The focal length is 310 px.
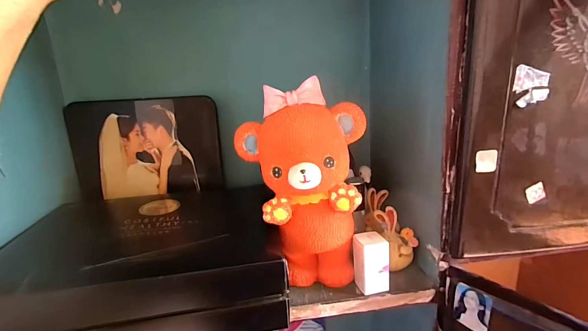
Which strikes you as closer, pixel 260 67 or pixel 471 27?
pixel 471 27

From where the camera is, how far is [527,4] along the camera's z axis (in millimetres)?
302

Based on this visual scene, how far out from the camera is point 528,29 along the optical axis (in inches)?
12.17

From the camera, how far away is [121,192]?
54.3 cm

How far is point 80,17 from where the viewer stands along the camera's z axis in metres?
0.488

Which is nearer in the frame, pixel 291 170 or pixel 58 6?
pixel 291 170

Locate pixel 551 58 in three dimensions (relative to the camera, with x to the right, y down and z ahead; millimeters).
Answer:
(264, -110, 317)

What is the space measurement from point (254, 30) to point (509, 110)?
40.8 cm

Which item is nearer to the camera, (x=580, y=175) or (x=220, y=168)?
(x=580, y=175)

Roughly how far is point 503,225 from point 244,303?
1.009 ft

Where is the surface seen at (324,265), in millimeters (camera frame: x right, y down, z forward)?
(41, 133, 412)

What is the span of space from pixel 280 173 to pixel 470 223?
0.226 meters

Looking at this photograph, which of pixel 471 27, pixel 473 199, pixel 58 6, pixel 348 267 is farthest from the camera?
pixel 58 6

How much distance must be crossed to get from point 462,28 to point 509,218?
0.219 metres

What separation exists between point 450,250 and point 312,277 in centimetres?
17.4

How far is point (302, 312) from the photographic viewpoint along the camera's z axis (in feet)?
1.233

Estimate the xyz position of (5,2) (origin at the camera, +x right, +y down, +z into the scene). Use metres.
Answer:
(-0.148, -0.083, 0.158)

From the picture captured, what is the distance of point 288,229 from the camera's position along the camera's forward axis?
38.0 centimetres

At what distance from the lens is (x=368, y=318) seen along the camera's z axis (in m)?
0.698

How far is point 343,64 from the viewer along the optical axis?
0.558 m

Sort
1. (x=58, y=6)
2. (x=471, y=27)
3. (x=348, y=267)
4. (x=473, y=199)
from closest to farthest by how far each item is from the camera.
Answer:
(x=471, y=27)
(x=473, y=199)
(x=348, y=267)
(x=58, y=6)

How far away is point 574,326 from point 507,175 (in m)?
0.149

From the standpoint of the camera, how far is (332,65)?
558mm
